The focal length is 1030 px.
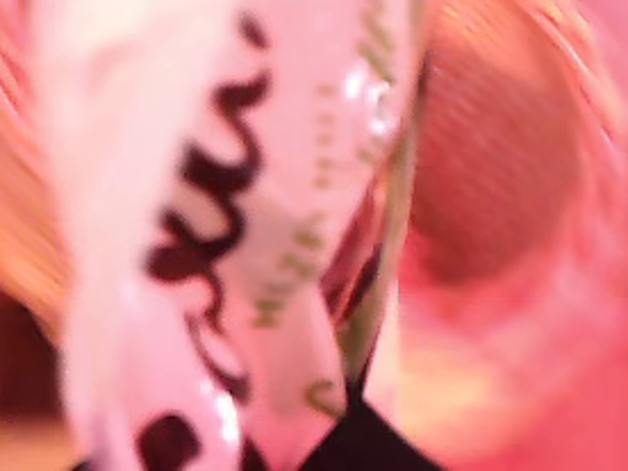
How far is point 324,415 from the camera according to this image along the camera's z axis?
10.2 cm

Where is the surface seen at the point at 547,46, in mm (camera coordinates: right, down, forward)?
(79, -64, 353)

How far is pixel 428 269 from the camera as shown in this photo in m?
0.408

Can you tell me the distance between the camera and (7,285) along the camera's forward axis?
34.6 cm

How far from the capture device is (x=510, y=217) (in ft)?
1.237

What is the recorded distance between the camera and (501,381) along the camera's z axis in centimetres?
33.6

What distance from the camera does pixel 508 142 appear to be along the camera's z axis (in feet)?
1.233

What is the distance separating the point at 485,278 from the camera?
388mm

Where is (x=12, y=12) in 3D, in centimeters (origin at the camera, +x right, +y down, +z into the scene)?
(-8.2, -6.0, 26.9)

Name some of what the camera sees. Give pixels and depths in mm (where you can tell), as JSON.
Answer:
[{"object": "bag", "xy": [224, 137]}, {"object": "blurred basket", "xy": [506, 162], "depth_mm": 379}]

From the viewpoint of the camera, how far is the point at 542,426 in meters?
0.423
